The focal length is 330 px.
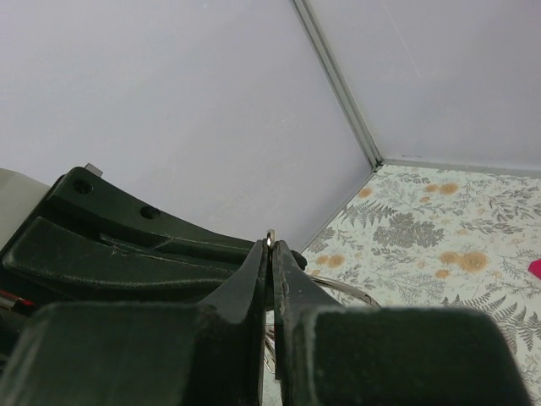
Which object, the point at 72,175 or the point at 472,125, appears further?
the point at 472,125

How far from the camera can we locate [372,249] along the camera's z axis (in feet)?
2.40

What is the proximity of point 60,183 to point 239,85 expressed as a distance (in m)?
0.67

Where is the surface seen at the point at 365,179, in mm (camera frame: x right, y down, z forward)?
(278, -82, 999)

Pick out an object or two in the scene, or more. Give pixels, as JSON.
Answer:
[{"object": "small silver key", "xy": [270, 234]}]

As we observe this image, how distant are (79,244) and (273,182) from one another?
727 millimetres

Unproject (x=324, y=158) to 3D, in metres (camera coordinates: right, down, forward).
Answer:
(0.142, -0.135, 0.931)

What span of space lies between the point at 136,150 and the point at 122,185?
7.9 centimetres

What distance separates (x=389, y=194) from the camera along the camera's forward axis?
2.772 feet

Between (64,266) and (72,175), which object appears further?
(72,175)

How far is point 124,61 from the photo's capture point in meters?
0.64

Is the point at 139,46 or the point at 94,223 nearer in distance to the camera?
the point at 94,223

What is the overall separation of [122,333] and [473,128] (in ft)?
2.74

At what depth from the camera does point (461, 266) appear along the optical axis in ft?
1.93

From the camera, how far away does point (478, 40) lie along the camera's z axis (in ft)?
1.91

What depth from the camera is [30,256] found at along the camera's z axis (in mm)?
130

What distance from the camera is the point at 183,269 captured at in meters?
0.15

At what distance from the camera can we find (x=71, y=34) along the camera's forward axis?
0.59m
